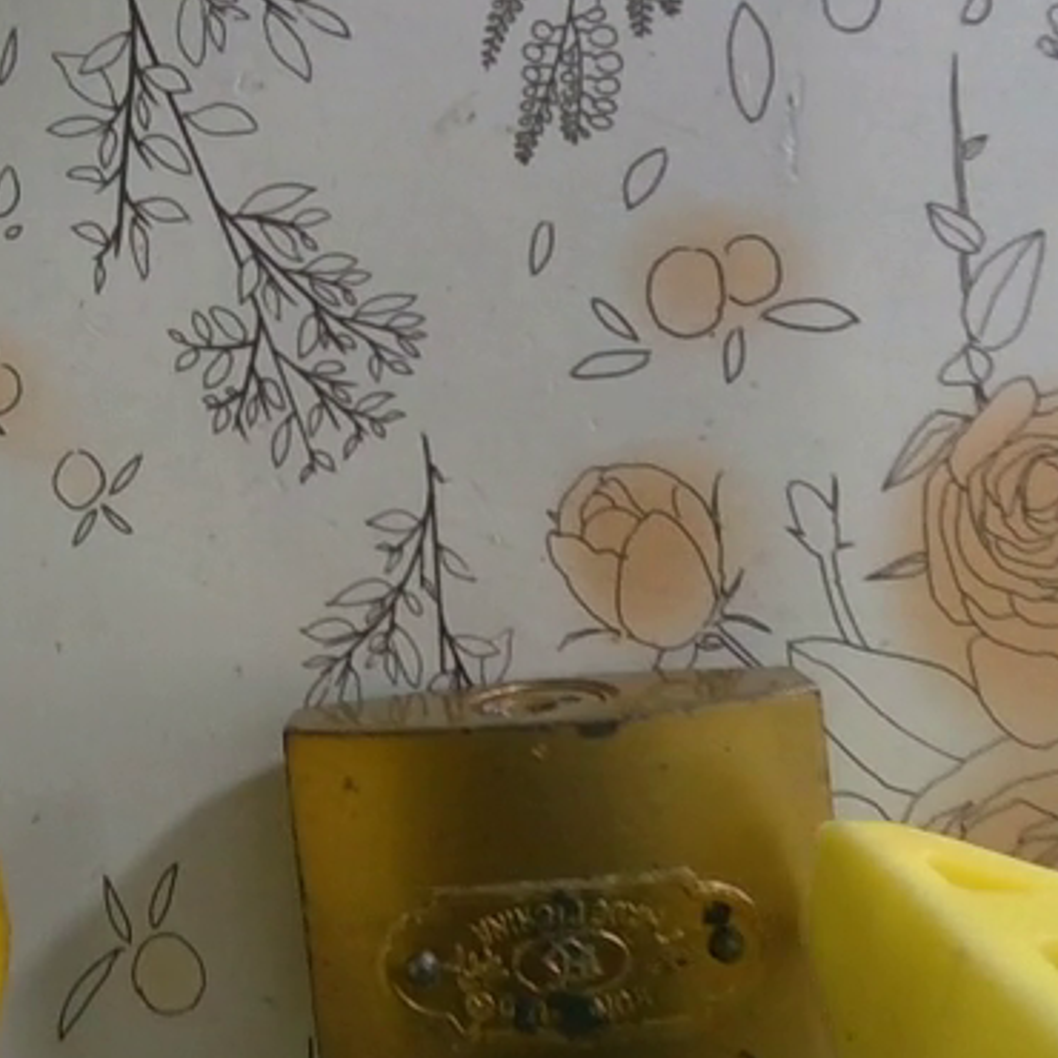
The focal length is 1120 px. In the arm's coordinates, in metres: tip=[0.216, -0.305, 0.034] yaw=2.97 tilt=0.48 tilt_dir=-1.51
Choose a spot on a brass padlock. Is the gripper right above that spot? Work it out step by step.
Brass padlock: at (547, 933)
Where the gripper would land: (408, 879)
Offset right in the image ≈ 0.012 m
Offset up in the image ≈ -0.004 m
Image right, in the arm's axes = (cos(yaw), sin(yaw)) = (cos(2.97), sin(2.97)) = (-0.985, 0.171)
Image up, in the arm's axes = (-sin(yaw), cos(yaw)) = (-0.171, -0.985)
Move = offset right × image right + offset up × image up = 0.012 × (-0.985, 0.171) + (-0.004) × (-0.171, -0.985) = (-0.011, 0.006) m
Goal = tip + move = (0.216, -0.305) + (-0.011, 0.006) = (0.205, -0.299) m
Distance to move = √((-0.011)² + 0.006²) = 0.013 m
Lined up (within 0.02 m)? 0.013 < 0.02, so yes
